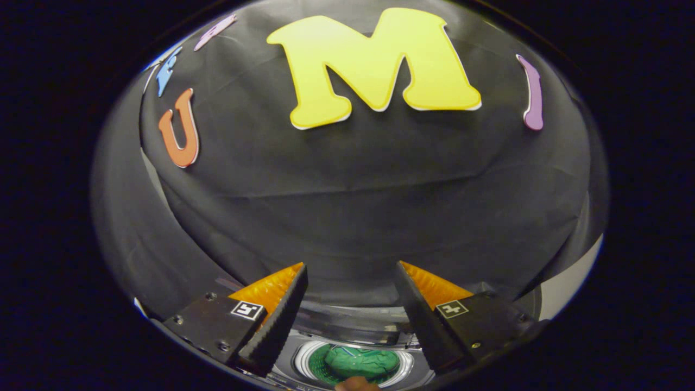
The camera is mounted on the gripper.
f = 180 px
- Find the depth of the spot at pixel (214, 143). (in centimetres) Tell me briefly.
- Close to 34.2 cm.
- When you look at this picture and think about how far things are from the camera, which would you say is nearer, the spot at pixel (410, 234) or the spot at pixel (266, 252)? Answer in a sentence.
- The spot at pixel (410, 234) is nearer.
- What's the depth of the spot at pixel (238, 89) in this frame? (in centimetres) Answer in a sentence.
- It's about 25.0 cm away.
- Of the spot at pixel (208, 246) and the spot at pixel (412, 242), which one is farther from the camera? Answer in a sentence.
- The spot at pixel (208, 246) is the more distant one.
